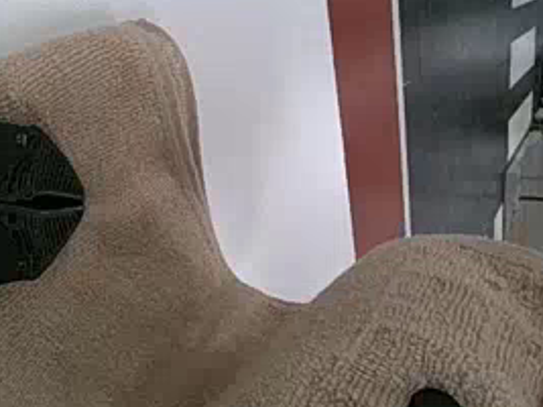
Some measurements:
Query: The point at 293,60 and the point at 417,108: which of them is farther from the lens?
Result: the point at 417,108
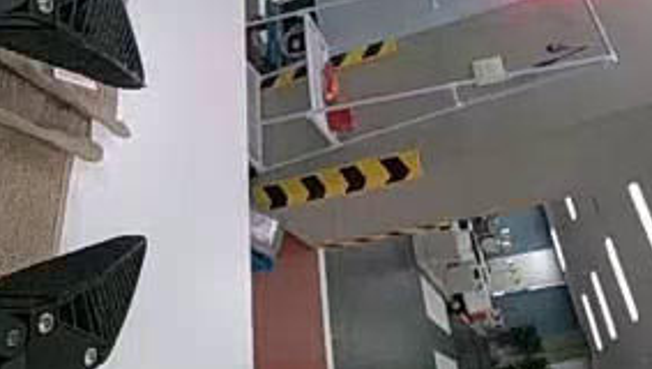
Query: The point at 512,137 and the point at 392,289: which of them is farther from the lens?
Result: the point at 392,289
